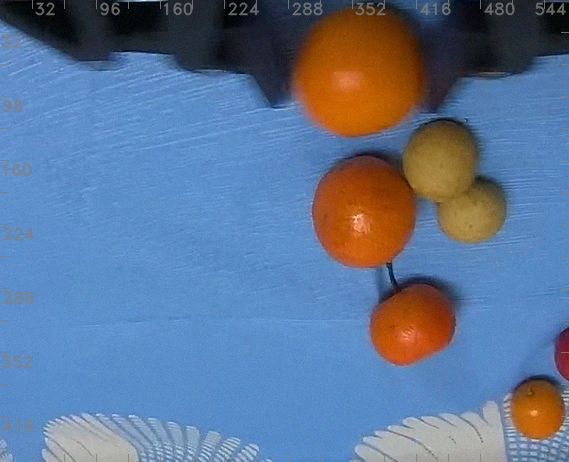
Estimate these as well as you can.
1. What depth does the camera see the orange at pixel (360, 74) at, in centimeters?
Roughly 12.7 cm from the viewpoint.
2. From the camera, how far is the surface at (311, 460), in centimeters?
37.7 cm.
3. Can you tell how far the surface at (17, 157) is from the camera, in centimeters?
The depth is 19.7 cm.
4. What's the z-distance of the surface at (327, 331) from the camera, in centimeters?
25.8 cm or so.
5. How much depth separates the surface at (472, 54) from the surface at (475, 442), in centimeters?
Roughly 24.3 cm.
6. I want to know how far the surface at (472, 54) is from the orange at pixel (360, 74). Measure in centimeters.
It's about 4.1 cm.
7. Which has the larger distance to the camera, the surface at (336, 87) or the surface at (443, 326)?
The surface at (443, 326) is the farther one.
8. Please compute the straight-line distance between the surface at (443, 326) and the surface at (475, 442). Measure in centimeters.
Close to 17.6 cm.
